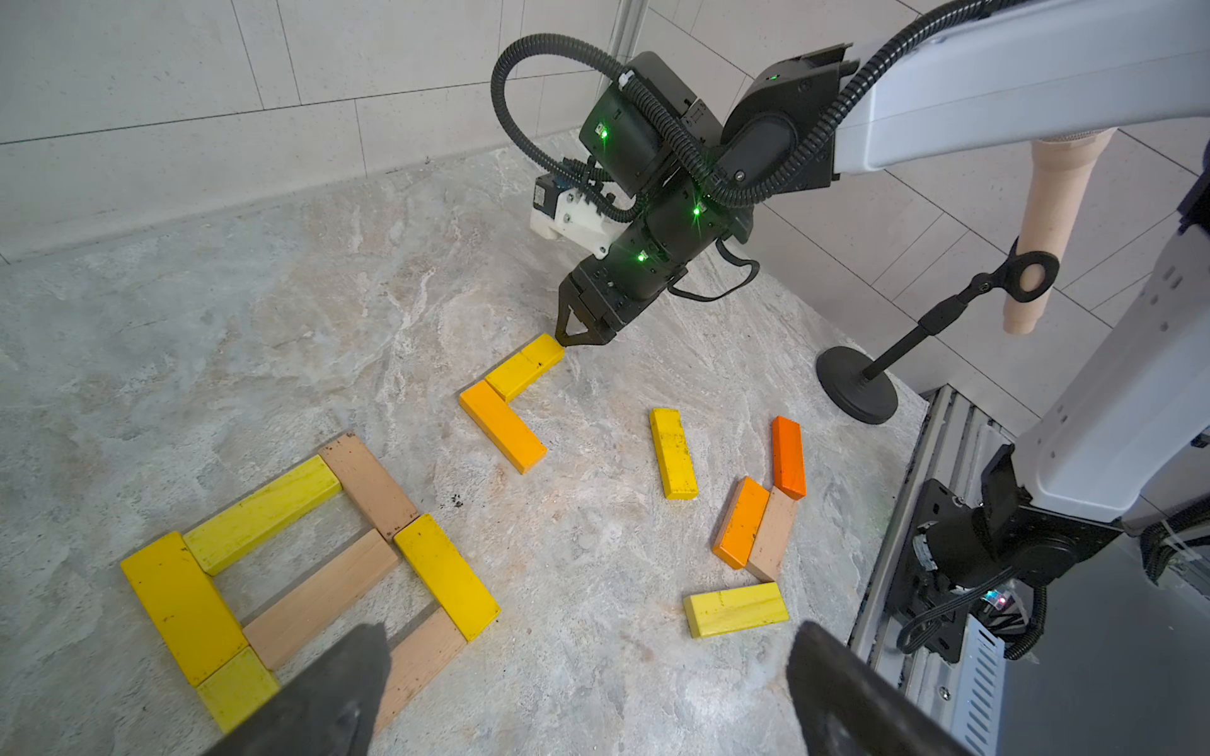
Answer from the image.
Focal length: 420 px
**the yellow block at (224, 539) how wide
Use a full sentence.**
From the image, the width of the yellow block at (224, 539) is estimated at 3.2 cm.

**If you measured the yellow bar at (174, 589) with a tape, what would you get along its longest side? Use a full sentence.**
End to end, the yellow bar at (174, 589) spans about 8.8 cm.

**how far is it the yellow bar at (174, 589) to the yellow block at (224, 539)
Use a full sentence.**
The direct distance between the yellow bar at (174, 589) and the yellow block at (224, 539) works out to 3.3 cm.

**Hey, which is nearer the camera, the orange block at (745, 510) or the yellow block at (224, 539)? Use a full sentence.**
Of the orange block at (745, 510) and the yellow block at (224, 539), the camera is closer to the yellow block.

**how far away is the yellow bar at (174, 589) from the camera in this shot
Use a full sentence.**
Seen from the camera, the yellow bar at (174, 589) lies at a depth of 25.7 cm.

